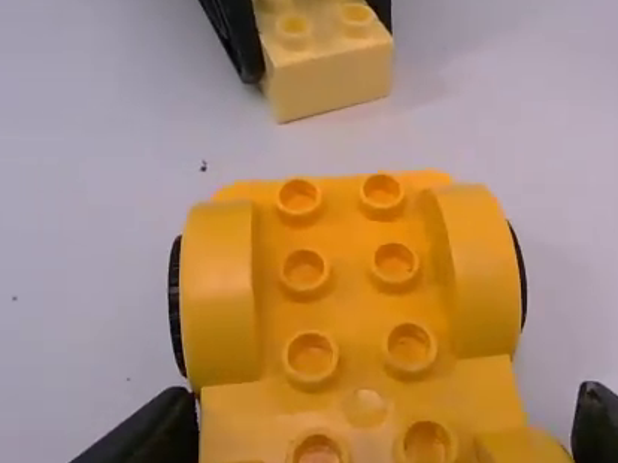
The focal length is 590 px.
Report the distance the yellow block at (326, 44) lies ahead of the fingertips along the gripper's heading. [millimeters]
approximately 78 mm
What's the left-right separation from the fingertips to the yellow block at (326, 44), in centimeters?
1.4 cm to the left
